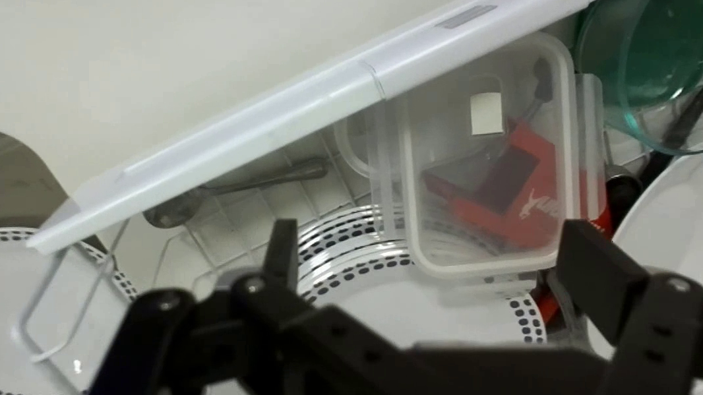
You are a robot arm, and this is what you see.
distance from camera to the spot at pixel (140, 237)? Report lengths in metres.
0.416m.
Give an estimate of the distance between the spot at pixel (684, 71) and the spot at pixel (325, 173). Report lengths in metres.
The distance is about 0.337m.
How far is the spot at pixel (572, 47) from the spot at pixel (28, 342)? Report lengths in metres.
Somewhere around 0.684m.
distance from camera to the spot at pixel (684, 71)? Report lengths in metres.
0.443m from the camera.
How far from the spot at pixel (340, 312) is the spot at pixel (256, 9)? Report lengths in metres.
I'd say 0.324m.
